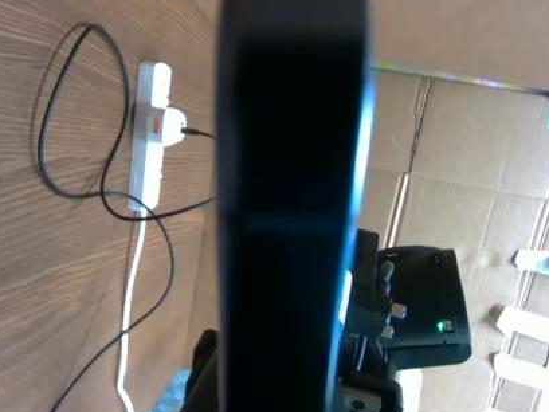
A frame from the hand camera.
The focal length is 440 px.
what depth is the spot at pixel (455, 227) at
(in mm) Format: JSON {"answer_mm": 994}
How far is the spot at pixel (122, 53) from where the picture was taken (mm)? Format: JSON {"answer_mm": 519}
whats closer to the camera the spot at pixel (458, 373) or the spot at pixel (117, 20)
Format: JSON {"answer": "spot at pixel (117, 20)"}
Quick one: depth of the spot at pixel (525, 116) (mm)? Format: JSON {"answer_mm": 948}
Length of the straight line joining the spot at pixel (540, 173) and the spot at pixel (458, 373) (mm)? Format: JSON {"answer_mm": 489}
